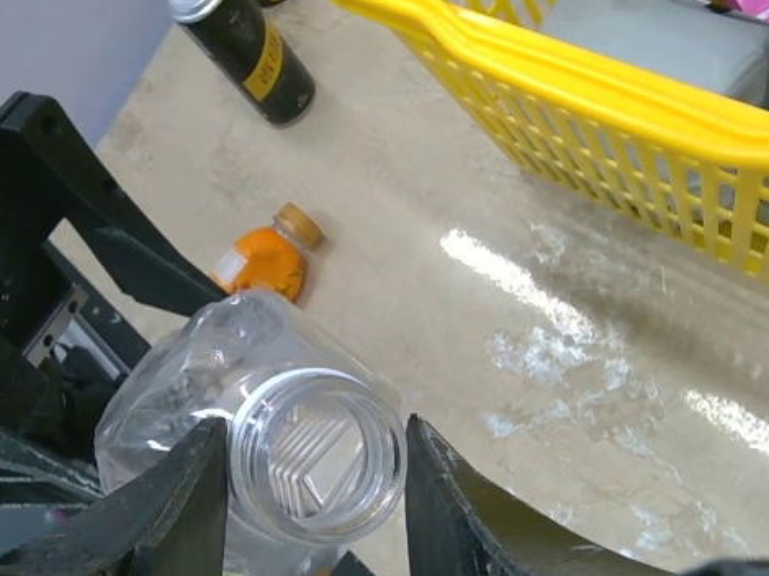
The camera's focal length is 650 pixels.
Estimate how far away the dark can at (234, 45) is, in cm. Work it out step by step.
True span ≈ 5.2 cm
Opposite edges: (213, 62), (266, 21)
Span in pixels = √((266 - 213)² + (62 - 21)²) = 67 px
Depth = focal length · true span / span in pixels = 650 · 5.2 / 67 = 50.4 cm
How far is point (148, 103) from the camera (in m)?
0.696
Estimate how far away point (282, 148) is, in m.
0.589
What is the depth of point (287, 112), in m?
0.569
